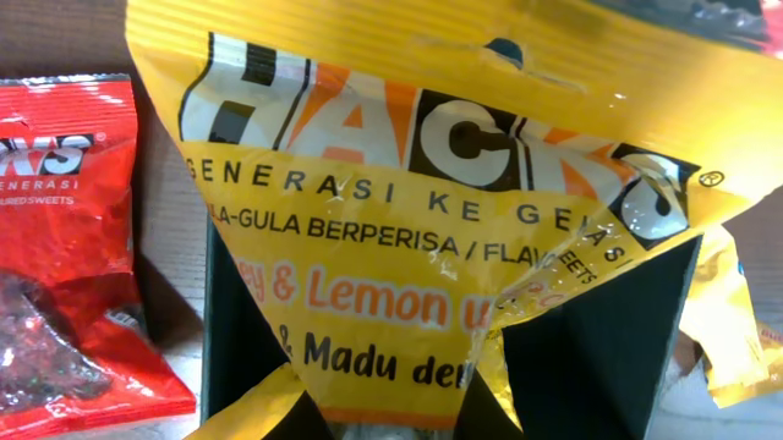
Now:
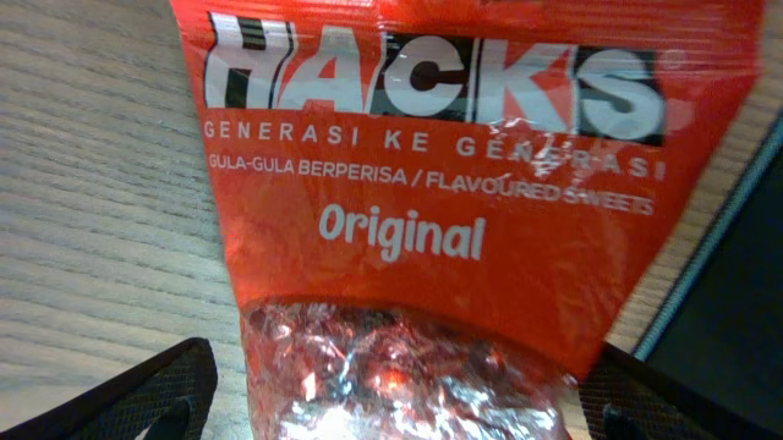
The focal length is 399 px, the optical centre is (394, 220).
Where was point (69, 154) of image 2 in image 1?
out of view
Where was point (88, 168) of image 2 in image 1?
out of view
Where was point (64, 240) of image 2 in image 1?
out of view
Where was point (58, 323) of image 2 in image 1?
out of view
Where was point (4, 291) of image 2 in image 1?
out of view
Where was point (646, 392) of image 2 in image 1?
on the gripper
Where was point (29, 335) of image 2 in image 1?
out of view
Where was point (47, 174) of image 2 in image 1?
out of view
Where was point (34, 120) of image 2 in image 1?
out of view
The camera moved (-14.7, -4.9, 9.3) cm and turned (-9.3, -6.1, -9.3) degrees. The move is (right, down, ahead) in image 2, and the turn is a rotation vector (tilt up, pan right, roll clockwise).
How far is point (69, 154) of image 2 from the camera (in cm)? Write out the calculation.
Match in image 1: out of view, so can't triangulate
Estimated depth ≈ 9.8 cm
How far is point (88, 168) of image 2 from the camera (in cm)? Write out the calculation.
Match in image 1: out of view, so can't triangulate
Estimated depth ≈ 10.0 cm
